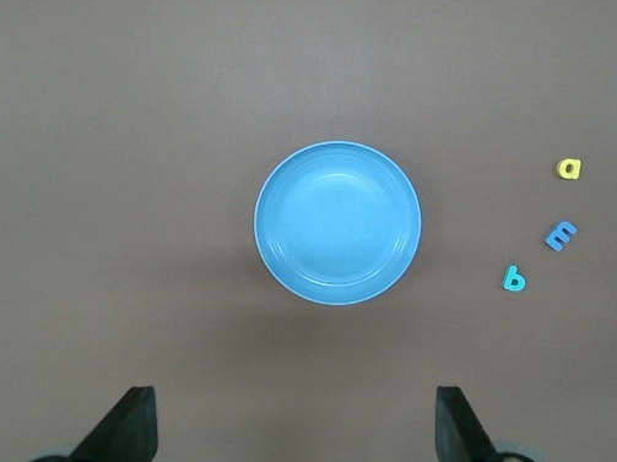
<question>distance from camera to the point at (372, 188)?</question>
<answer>~57.2cm</answer>
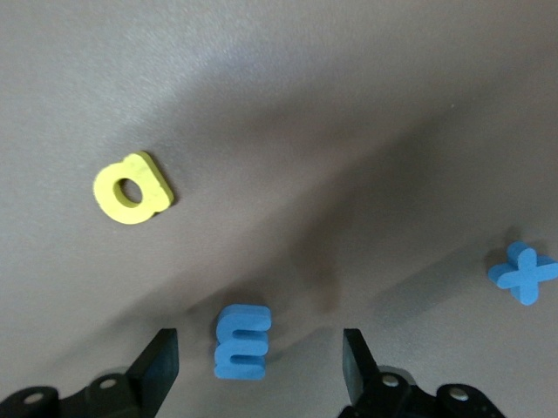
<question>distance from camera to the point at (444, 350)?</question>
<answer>~16.8cm</answer>
